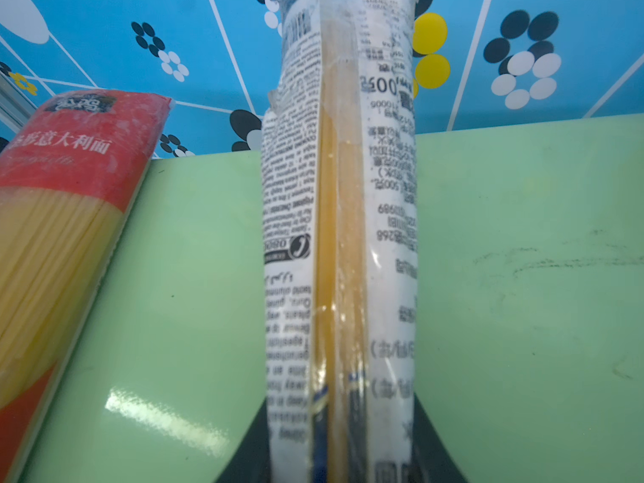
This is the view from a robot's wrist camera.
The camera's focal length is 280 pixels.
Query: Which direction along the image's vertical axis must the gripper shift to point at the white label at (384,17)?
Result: up
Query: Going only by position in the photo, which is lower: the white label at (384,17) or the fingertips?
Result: the fingertips
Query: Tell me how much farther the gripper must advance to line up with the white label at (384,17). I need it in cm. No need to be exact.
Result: 6
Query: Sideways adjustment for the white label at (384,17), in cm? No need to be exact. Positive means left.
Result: -2
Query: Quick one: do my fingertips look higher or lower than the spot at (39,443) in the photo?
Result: higher
